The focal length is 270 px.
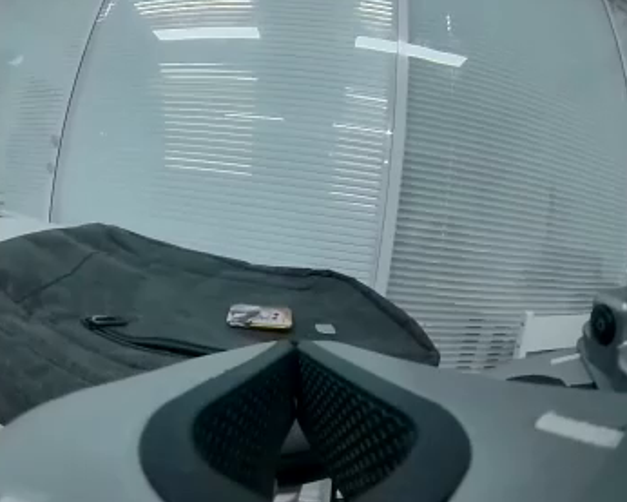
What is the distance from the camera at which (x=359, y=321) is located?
1.064 feet

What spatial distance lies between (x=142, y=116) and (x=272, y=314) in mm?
821

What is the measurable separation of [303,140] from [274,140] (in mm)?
85

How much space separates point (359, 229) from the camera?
0.78m

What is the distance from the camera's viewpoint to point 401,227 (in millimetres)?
767

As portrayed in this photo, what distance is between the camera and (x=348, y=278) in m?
0.42

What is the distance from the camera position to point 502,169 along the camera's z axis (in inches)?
29.84

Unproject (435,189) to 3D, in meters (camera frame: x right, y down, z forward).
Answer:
(0.362, -0.174, 0.758)

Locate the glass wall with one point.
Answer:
(406, 115)

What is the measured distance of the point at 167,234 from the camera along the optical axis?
768 millimetres

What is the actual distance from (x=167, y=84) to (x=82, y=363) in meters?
0.90

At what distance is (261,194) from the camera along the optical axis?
75.9cm

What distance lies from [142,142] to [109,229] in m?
0.56

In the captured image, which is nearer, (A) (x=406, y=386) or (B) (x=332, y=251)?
(A) (x=406, y=386)

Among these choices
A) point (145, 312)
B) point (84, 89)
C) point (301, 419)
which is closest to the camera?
point (301, 419)

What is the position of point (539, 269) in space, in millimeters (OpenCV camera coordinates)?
(767, 84, 803)

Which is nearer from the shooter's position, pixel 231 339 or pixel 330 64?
pixel 231 339

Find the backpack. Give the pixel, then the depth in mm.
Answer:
(131, 296), 245 mm

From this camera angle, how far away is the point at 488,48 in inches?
27.75
